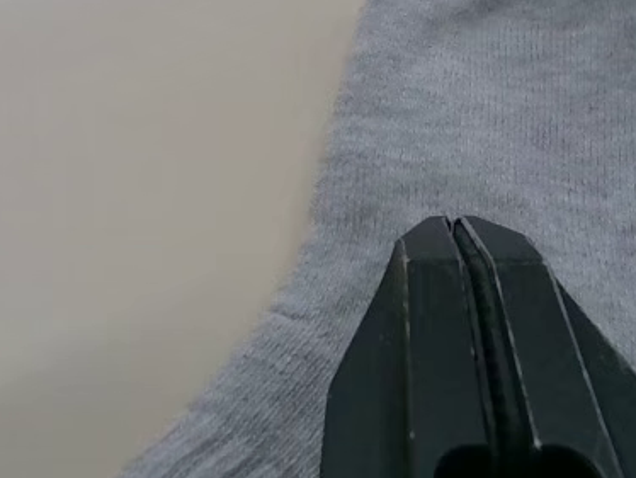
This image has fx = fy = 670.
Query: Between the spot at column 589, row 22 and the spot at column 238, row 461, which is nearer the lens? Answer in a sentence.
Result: Weighing the spot at column 238, row 461 against the spot at column 589, row 22 for camera distance, the nearer is the spot at column 238, row 461.
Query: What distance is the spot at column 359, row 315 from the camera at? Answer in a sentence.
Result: The image puts the spot at column 359, row 315 at a depth of 9.4 cm.
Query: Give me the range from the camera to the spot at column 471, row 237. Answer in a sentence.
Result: The spot at column 471, row 237 lies at roughly 8.2 cm from the camera.
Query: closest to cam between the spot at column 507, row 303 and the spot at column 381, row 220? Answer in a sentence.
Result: Of the spot at column 507, row 303 and the spot at column 381, row 220, the shallower in depth is the spot at column 507, row 303.
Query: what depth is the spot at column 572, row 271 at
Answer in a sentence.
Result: The camera's distance to the spot at column 572, row 271 comes out to 10.4 cm.
